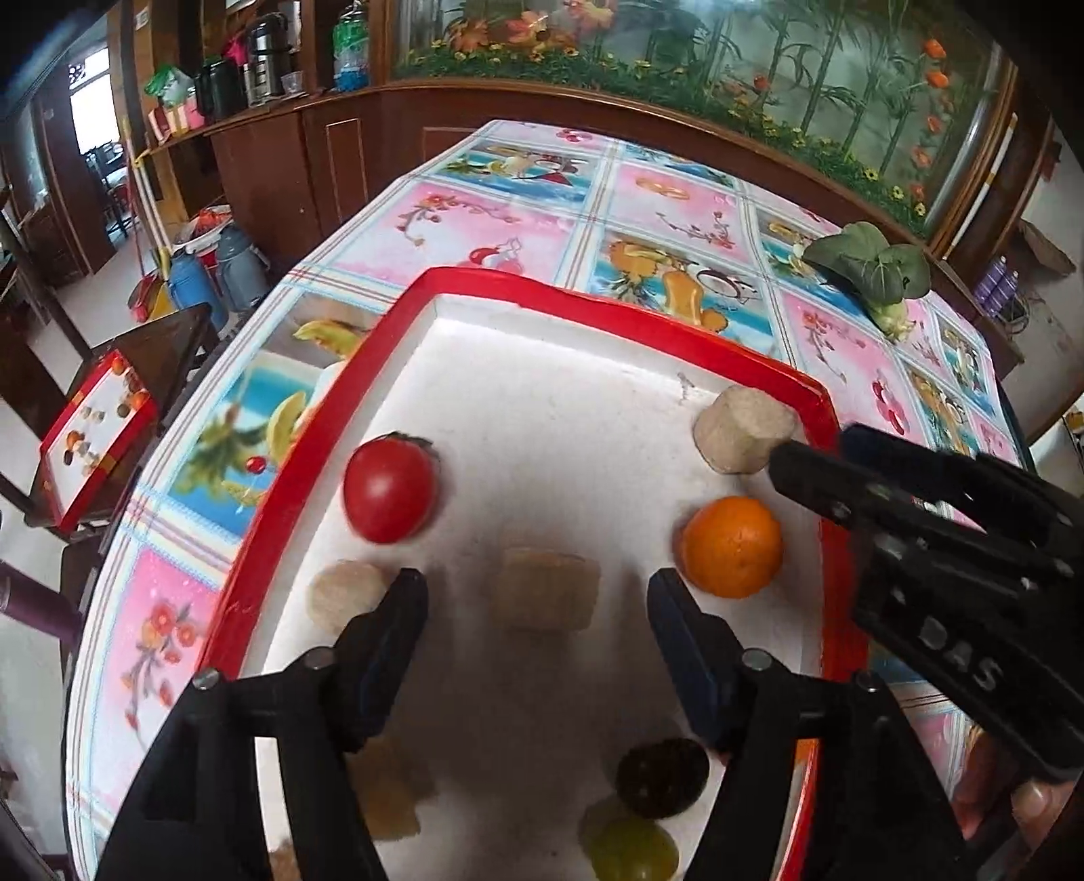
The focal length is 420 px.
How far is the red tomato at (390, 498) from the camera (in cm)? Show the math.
Physical size ≈ 3.3 cm
Endpoints: (388, 435), (392, 543)
Size in pixels = sqrt((392 - 388)^2 + (543 - 435)^2) = 108 px
Distance from the camera = focal length * physical size / size in pixels = 420 * 3.3 / 108 = 12.8 cm
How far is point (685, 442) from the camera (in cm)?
16.8
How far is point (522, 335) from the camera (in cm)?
18.5
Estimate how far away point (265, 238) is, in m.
1.054
